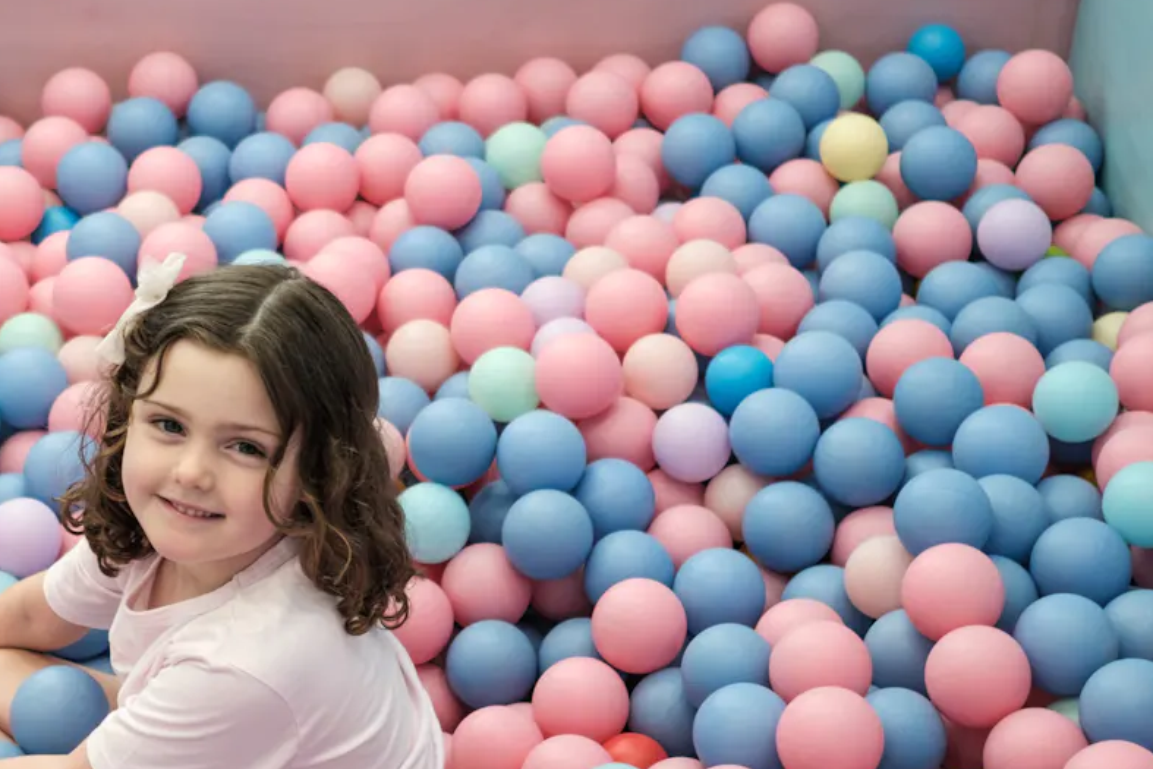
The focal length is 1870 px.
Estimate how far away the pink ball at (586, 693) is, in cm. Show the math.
Opposite edges: (532, 699), (628, 699)
Physical size ≈ 8.4 cm
Apparent size = 628 - 532 = 96 px
Distance = focal length * physical size / apparent size = 1870 * 8.4 / 96 = 163.6 cm
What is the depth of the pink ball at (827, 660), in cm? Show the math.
Opposite edges: (769, 660), (871, 661)
Physical size ≈ 8.6 cm
Apparent size = sqrt((871 - 769)^2 + (661 - 660)^2) = 102 px
Distance = focal length * physical size / apparent size = 1870 * 8.6 / 102 = 157.7 cm
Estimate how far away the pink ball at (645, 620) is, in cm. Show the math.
Opposite edges: (637, 577), (638, 674)
Physical size ≈ 8.5 cm
Apparent size = sqrt((638 - 637)^2 + (674 - 577)^2) = 97 px
Distance = focal length * physical size / apparent size = 1870 * 8.5 / 97 = 163.9 cm
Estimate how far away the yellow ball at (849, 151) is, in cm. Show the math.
Opposite edges: (851, 111), (851, 182)
Physical size ≈ 7.9 cm
Apparent size = 182 - 111 = 71 px
Distance = focal length * physical size / apparent size = 1870 * 7.9 / 71 = 208.1 cm
